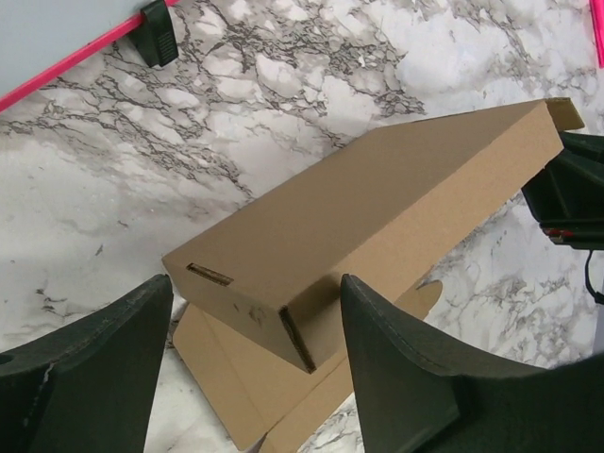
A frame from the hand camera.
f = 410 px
Which edge of the image, left or right, is the black clip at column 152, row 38 closer to than the gripper is?
A. left
B. right
-> A
I want to add a text label beside the black clip on its side away from the gripper. Should it go to the right or left of the black clip?
A. right
B. left
-> B
